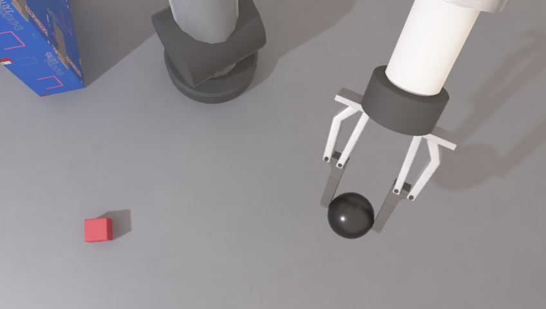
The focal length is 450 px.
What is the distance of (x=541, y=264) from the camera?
640mm

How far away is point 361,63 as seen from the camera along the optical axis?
0.69 m

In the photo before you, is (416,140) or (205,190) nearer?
(416,140)

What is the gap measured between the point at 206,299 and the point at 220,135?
0.22 m

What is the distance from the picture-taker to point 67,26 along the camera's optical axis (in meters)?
0.62

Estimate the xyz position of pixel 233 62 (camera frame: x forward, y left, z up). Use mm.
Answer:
(576, 50, 117)

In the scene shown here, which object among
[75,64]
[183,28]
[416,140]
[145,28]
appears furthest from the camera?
[145,28]

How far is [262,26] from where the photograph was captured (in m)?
0.55

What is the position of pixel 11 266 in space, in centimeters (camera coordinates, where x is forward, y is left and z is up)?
(57.6, 33.2, -14.3)

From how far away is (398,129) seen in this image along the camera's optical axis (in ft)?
1.25

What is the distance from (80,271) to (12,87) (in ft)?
0.89

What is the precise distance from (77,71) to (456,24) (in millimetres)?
486

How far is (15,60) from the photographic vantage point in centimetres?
52.3

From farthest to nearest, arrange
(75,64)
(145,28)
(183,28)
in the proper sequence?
(145,28), (75,64), (183,28)

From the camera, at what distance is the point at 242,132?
64.3cm

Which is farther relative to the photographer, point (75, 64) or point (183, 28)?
point (75, 64)

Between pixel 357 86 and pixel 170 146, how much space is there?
288 mm

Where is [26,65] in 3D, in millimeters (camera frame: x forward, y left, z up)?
(540, 294, 106)

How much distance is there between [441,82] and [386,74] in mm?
45

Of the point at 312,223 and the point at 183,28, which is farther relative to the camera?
the point at 312,223

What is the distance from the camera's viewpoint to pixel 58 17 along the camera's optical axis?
1.908 ft

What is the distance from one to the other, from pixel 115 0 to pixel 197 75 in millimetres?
232

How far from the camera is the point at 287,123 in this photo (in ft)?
2.14
